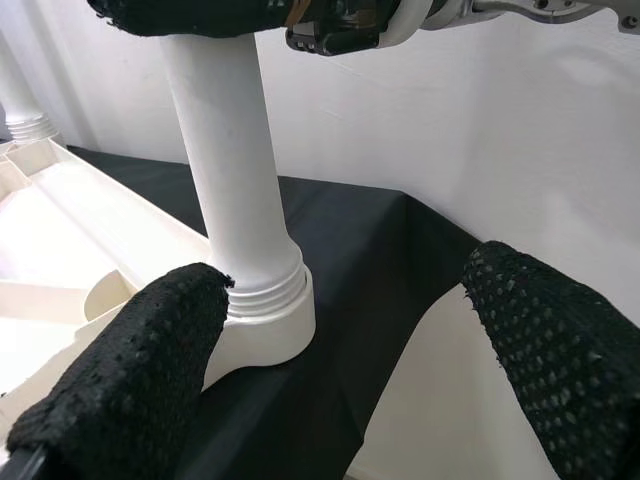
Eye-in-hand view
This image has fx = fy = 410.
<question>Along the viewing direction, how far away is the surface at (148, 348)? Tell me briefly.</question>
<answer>Its depth is about 6.4 centimeters.</answer>
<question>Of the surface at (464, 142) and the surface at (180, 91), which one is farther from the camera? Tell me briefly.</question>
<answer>The surface at (464, 142) is deeper.</answer>
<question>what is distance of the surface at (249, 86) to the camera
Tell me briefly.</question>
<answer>The camera is 17.8 centimeters from the surface at (249, 86).</answer>
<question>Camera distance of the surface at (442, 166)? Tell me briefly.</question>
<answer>About 36.4 centimeters from the camera.</answer>
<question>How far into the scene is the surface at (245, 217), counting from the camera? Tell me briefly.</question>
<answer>20.4 centimeters or so.</answer>
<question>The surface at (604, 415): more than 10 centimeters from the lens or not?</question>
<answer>no</answer>
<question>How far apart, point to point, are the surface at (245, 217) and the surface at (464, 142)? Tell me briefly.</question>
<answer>Around 22.1 centimeters, point to point.</answer>
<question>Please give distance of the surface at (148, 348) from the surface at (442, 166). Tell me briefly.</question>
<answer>roughly 33.7 centimeters</answer>
